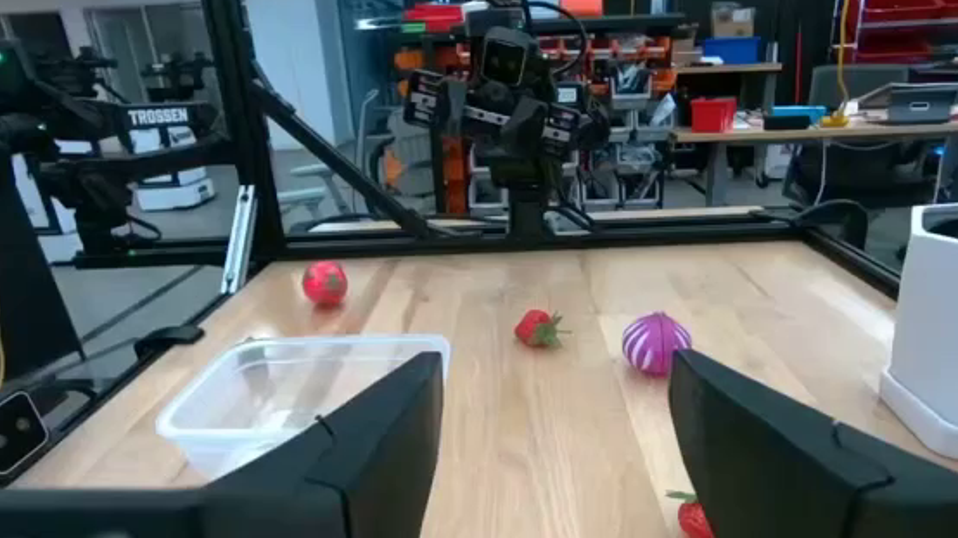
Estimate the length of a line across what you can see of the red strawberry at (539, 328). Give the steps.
True span ≈ 3.8 cm
Endpoints: (516, 327), (557, 330)
Apparent span = sqrt((557 - 516)^2 + (330 - 327)^2) = 41 px
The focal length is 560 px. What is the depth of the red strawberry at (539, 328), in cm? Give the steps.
Distance from the camera = focal length * true span / apparent span = 560 * 3.8 / 41 = 51.9 cm
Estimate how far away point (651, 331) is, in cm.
44.4
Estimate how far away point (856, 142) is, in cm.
274.6
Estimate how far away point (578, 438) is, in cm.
38.1
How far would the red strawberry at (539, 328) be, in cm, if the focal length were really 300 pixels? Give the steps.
Distance from the camera = focal length * true span / apparent span = 300 * 3.8 / 41 = 27.8 cm
